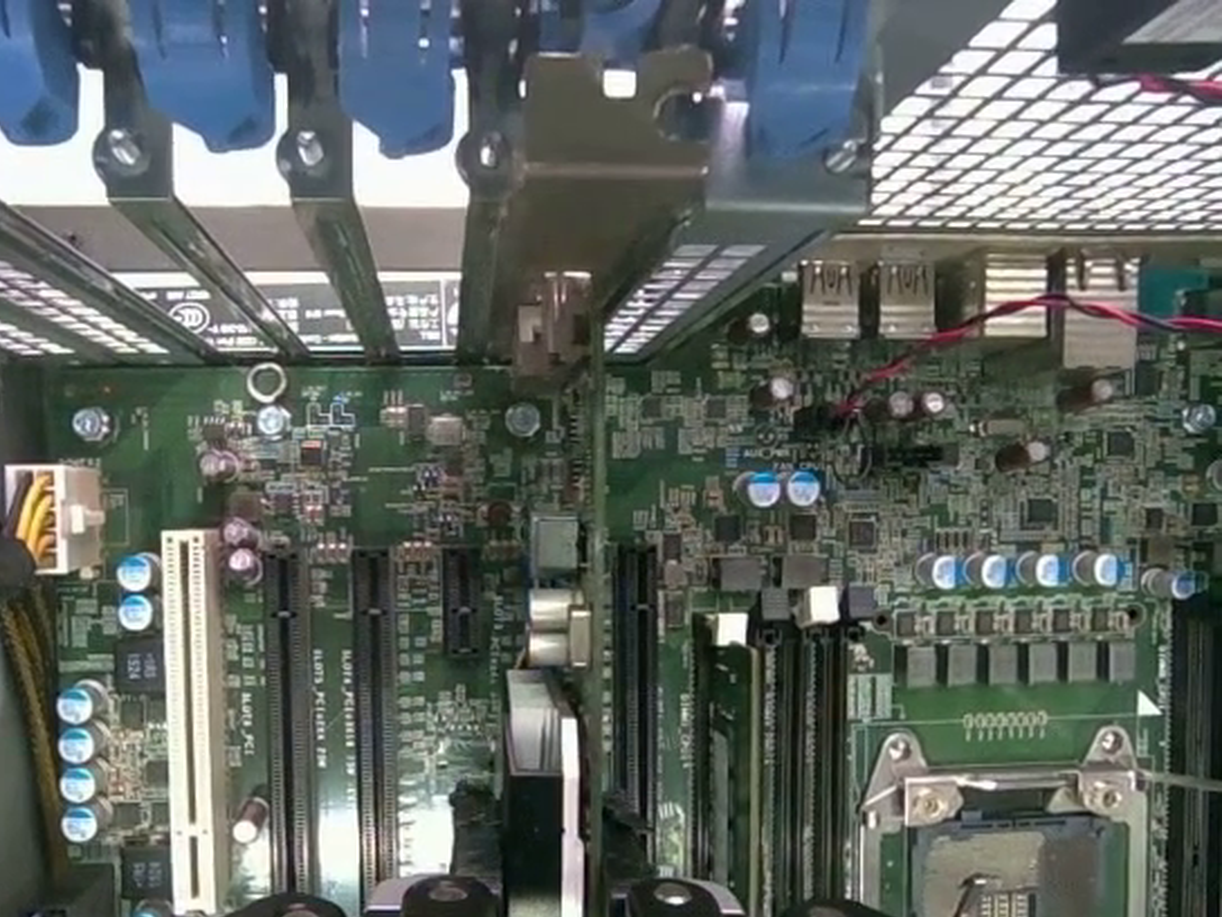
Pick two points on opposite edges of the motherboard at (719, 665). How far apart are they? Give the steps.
Physical size ≈ 27.3 cm
Edges: (62, 644), (1173, 681)
Size in the image = sqrt((1173 - 62)^2 + (681 - 644)^2) = 1112 px
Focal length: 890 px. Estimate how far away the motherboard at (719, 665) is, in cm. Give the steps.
Distance = focal length * physical size / size in the image = 890 * 27.3 / 1112 = 21.8 cm
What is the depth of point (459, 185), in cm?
10.3
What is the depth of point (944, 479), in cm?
21.6
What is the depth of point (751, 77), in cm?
9.0
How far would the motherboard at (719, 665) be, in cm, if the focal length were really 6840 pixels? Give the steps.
Distance = focal length * physical size / size in the image = 6840 * 27.3 / 1112 = 167.9 cm
